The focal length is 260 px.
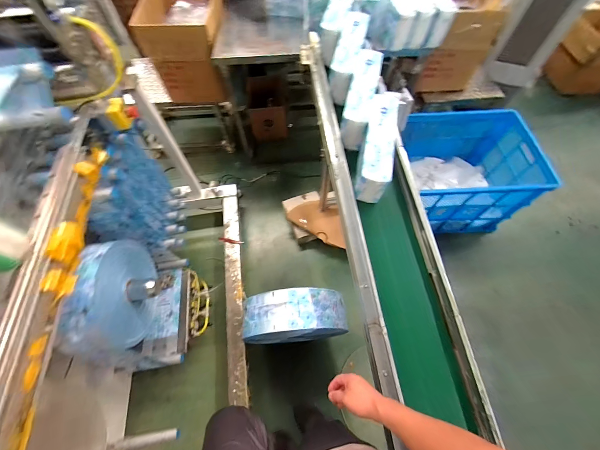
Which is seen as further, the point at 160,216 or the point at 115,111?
the point at 160,216

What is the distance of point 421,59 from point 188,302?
168.9 centimetres

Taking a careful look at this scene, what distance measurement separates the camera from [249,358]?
133.9 centimetres

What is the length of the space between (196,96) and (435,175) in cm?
172.7

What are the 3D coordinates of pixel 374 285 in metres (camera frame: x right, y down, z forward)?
(0.229, 0.185, 0.795)

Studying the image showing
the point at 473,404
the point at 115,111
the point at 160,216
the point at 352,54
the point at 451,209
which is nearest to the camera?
the point at 473,404

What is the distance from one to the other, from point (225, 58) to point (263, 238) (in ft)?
3.472

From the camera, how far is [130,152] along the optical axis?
1.024 m

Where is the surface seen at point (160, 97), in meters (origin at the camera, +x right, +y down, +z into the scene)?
(-0.929, -0.846, 1.716)

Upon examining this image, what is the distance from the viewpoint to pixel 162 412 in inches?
51.01

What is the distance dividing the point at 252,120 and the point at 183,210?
3.243 feet

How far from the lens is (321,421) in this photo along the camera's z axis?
2.532 feet

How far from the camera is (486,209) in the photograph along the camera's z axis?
1519mm

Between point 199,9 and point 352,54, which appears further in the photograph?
point 199,9

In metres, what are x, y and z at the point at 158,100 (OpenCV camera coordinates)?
(-0.960, -0.844, 1.743)

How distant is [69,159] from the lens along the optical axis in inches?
27.06

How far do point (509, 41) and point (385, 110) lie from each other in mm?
1495

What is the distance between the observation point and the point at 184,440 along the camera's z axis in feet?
4.016

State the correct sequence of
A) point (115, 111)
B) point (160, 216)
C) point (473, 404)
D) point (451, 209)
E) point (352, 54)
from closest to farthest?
point (473, 404) < point (115, 111) < point (352, 54) < point (160, 216) < point (451, 209)

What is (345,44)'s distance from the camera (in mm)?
993

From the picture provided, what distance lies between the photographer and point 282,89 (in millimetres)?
1917

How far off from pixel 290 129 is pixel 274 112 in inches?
7.14

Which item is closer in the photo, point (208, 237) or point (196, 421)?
point (196, 421)
